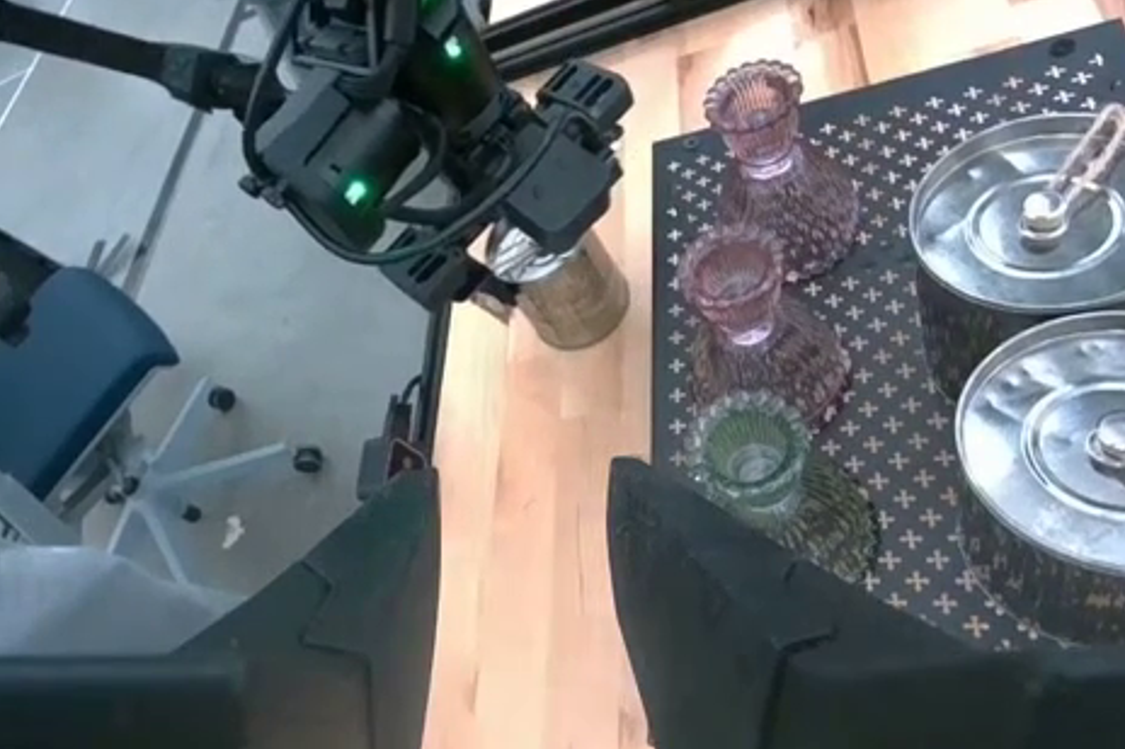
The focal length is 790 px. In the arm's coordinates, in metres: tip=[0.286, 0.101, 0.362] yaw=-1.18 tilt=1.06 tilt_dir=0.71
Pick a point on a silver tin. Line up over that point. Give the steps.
Silver tin: pixel (1094, 549)
Going straight down, the gripper lands at: (760, 704)
Error right in the picture ≈ 0.091 m
Error up in the picture ≈ 0.029 m
Picture right, in the arm's axes = (cos(yaw), sin(yaw)) = (cos(-1.18), sin(-1.18)) = (0.381, -0.925)
Picture up, in the arm's axes = (-sin(yaw), cos(yaw)) = (0.925, 0.381)
Move = error right × picture right + error up × picture up = 0.091 × (0.381, -0.925) + 0.029 × (0.925, 0.381) = (0.061, -0.073) m
Target = tip + move = (0.286, 0.101) + (0.061, -0.073) = (0.347, 0.028) m
Distance to move = √(0.061² + (-0.073)²) = 0.095 m
Lined up already (within 0.02 m)? 0.095 ≥ 0.02, so no
